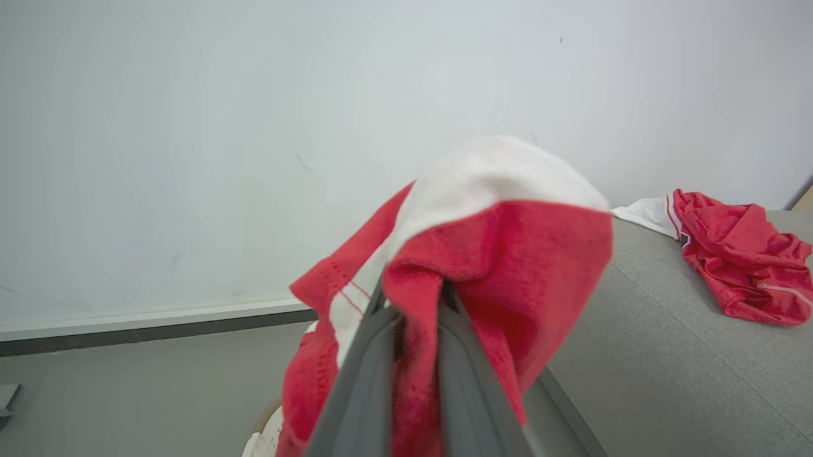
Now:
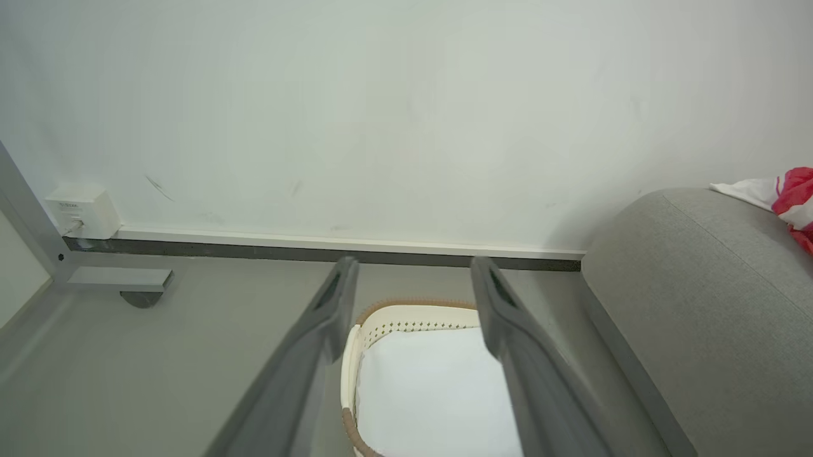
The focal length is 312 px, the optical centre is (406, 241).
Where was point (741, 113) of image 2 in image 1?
[628, 136]
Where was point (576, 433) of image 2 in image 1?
on the gripper
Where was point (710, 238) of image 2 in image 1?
[615, 271]
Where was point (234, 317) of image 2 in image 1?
[112, 427]
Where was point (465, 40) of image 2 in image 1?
[351, 85]
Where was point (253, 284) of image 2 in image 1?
[137, 378]
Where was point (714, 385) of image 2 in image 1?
[637, 422]
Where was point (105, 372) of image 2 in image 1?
out of view
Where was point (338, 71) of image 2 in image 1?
[204, 126]
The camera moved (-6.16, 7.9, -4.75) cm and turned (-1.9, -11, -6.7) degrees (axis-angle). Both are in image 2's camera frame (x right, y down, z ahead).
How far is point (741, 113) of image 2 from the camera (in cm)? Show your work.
Match in image 1: (628, 136)
Lens distortion: too large to triangulate
Depth ~ 60.6 cm
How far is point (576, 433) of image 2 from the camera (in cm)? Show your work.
Match in image 1: it moves with the camera, so can't triangulate
Depth ~ 5.5 cm
